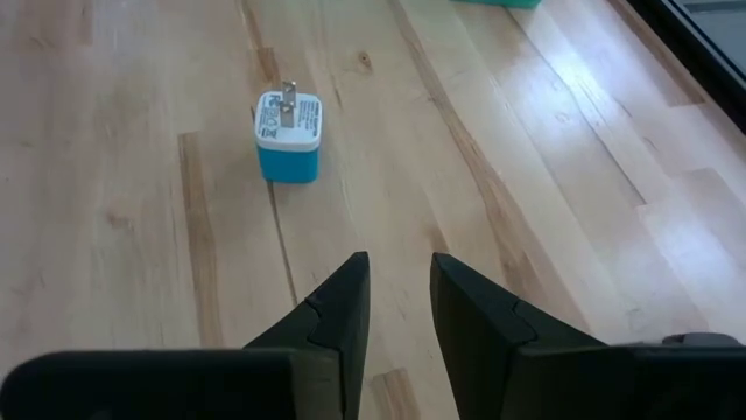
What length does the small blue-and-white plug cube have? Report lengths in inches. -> 2.1 inches
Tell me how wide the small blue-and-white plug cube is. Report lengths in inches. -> 1.3 inches
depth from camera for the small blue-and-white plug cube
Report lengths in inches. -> 7.2 inches
